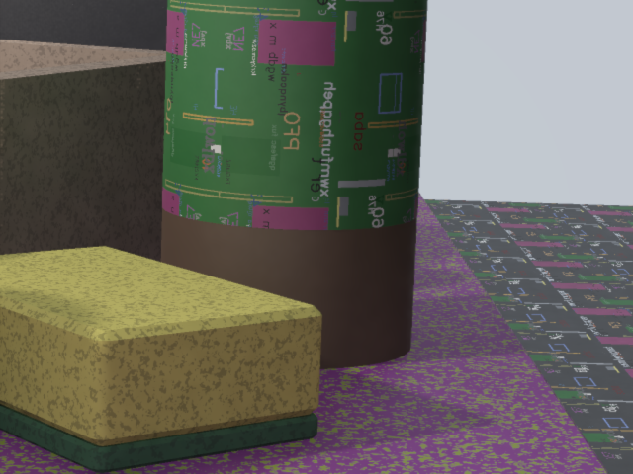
[request] How far off is the sponge near (149,360) from whoever took this picture?
[reply] ~0.465 m
[request] the depth at pixel (123,356)?
[reply] ~0.460 m
[request] which one closer to camera, pixel (2,368) or pixel (328,340)?
[reply] Pixel (2,368)
